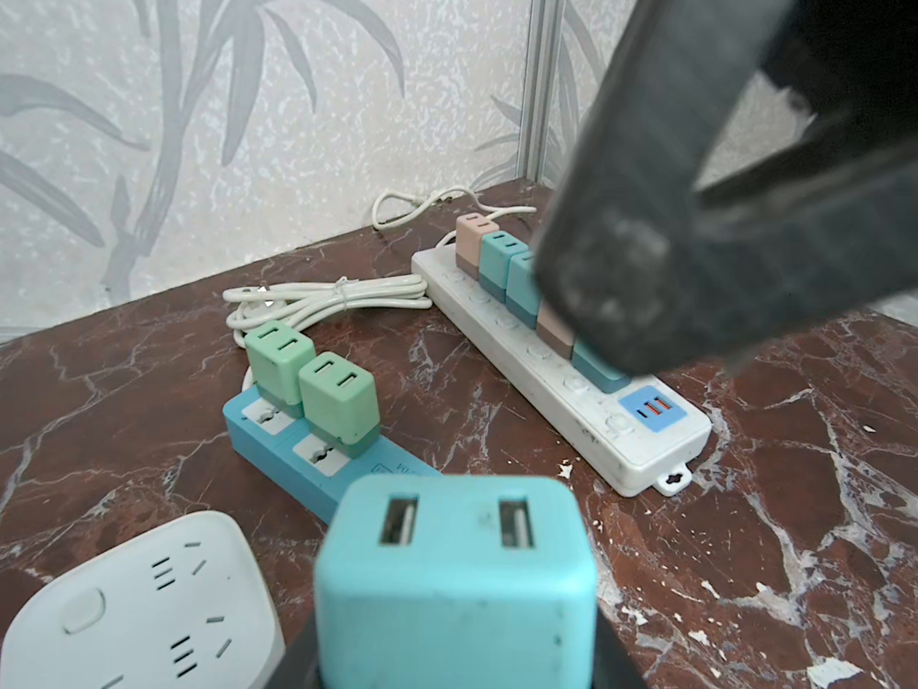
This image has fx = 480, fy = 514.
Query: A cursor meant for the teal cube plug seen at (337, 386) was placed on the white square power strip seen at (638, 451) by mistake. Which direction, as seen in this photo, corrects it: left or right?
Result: Left
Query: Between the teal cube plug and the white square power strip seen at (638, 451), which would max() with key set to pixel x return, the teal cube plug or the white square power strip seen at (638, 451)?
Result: The white square power strip
